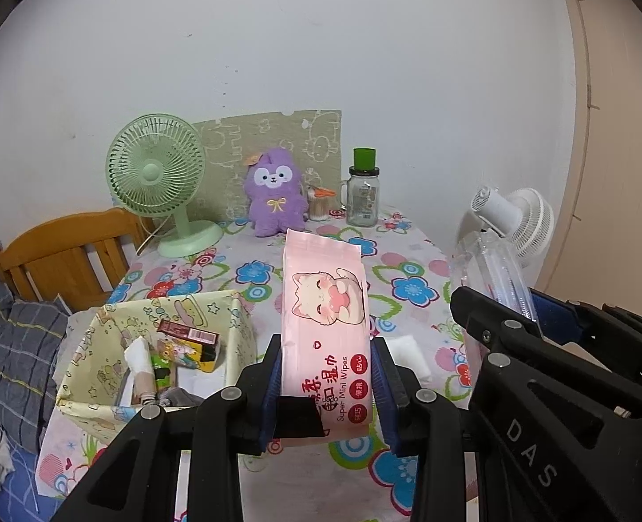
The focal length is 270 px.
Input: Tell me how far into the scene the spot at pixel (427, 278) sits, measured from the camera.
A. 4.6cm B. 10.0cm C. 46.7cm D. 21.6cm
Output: C. 46.7cm
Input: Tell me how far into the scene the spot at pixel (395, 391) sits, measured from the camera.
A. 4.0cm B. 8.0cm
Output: B. 8.0cm
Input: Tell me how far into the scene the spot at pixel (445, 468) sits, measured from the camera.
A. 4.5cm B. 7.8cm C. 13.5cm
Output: A. 4.5cm
